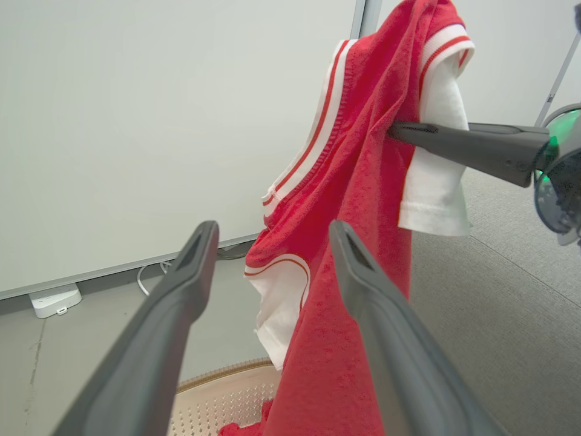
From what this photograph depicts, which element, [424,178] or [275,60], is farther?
[275,60]

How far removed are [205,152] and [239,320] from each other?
0.389 meters

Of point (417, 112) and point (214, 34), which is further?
point (214, 34)

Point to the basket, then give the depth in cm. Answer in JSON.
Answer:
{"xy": [223, 393], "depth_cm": 43.9}

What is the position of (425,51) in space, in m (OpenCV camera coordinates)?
(0.072, -0.089, 0.156)

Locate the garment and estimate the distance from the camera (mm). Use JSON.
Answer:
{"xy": [356, 151], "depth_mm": 192}

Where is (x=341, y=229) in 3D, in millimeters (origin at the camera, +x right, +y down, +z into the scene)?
(17, 4, 98)

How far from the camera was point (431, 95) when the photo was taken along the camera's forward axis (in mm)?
162

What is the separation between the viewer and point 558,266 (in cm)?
38.5

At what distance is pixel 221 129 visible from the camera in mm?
637

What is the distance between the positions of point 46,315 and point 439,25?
0.847m

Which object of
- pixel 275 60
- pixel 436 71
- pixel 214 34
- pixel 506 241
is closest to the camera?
pixel 436 71

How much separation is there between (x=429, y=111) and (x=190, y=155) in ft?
1.831

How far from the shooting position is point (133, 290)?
725 mm

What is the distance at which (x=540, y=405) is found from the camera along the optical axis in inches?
14.43

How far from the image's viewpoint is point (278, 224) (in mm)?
240

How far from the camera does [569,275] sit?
0.372m

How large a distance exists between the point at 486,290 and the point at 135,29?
686mm

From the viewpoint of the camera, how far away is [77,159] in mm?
528
